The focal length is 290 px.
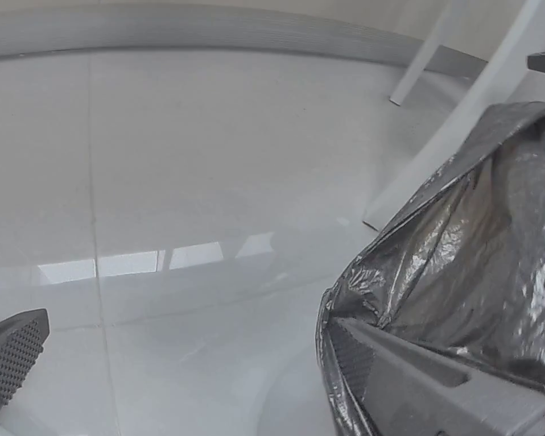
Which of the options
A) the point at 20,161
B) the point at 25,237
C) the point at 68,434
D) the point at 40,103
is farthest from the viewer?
the point at 40,103

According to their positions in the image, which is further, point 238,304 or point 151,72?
point 151,72

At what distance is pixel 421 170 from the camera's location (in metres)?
0.321

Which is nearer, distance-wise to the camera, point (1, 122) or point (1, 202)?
point (1, 202)

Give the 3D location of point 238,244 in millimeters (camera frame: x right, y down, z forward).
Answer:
(-36, 28, 318)

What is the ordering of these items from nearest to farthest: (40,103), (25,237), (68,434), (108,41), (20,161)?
(68,434) → (25,237) → (20,161) → (40,103) → (108,41)

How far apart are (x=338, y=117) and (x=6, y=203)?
0.524m

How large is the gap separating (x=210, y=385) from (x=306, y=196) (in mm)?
247

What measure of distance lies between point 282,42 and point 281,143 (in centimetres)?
30.5

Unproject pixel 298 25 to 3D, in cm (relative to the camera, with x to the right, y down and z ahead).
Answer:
(7.6, -39.2, 54.7)

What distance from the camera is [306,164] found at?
0.422 meters

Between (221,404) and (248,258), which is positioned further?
(248,258)

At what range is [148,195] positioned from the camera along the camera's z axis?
304 millimetres

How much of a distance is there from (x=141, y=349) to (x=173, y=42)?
0.515m

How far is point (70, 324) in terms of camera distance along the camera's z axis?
0.693 ft

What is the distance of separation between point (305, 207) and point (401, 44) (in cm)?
62.6

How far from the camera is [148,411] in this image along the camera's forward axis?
208mm

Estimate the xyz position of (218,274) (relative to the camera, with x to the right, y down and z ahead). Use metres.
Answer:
(-0.052, 0.058, 0.292)

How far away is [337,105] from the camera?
0.541 meters

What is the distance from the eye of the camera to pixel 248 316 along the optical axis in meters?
0.283

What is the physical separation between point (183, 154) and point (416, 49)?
0.758m

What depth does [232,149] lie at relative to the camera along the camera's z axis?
38.5 centimetres

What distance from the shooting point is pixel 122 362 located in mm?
217
